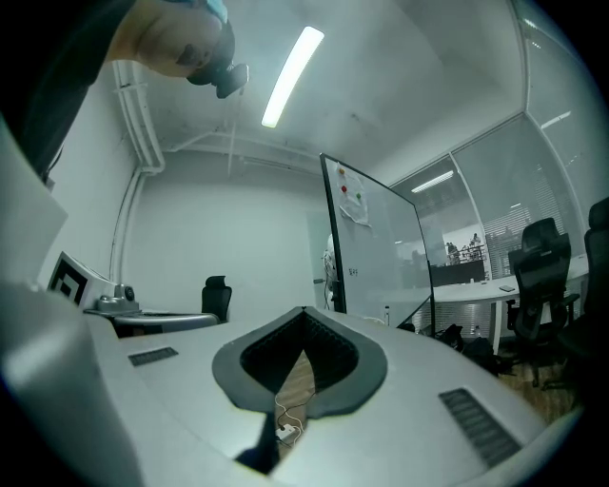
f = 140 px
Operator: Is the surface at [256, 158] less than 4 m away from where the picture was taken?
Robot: Yes
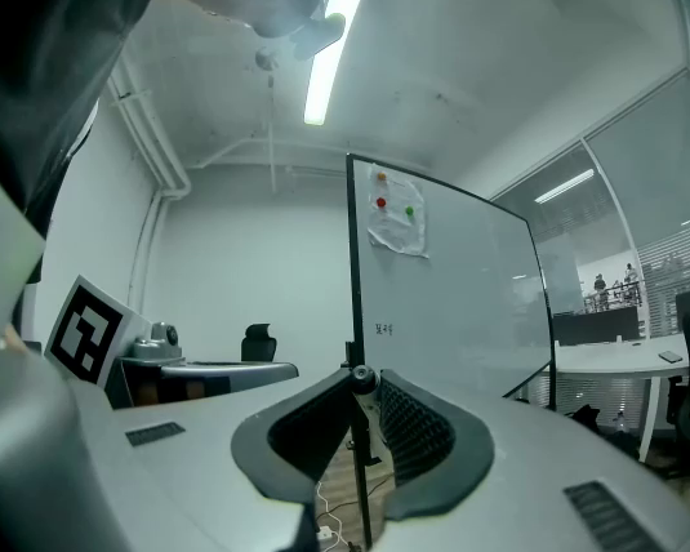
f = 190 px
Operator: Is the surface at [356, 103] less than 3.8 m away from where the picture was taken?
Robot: Yes
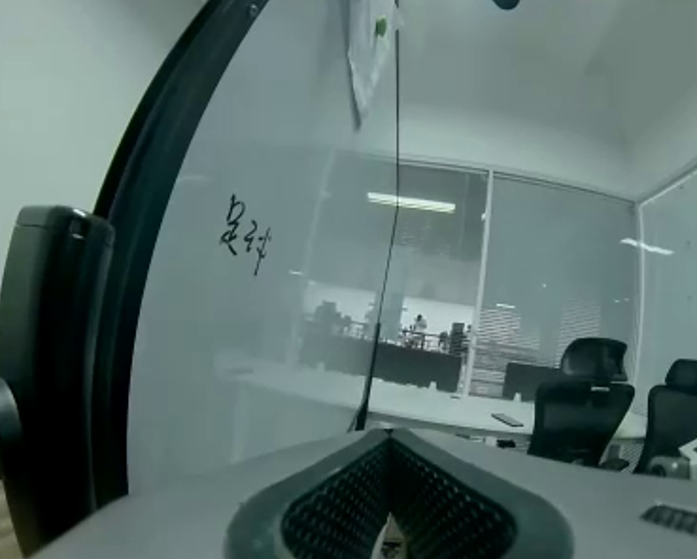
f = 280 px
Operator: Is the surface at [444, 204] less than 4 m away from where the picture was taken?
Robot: Yes
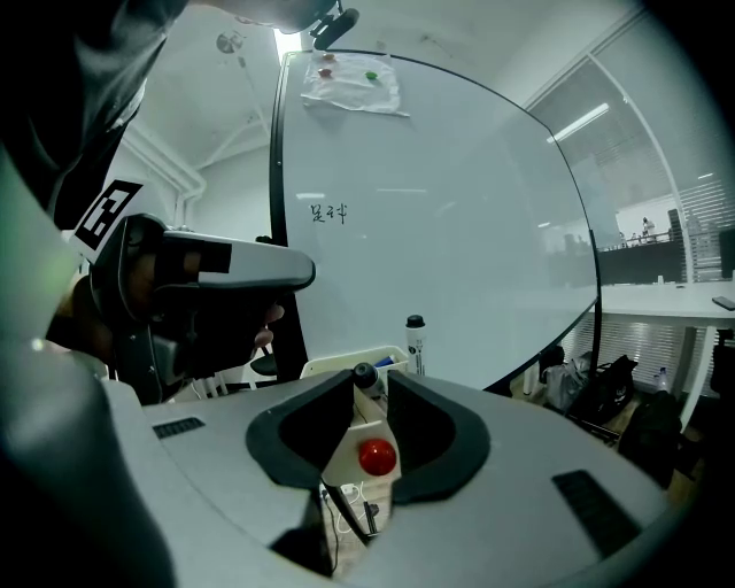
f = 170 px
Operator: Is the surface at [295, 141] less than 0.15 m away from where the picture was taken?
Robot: No
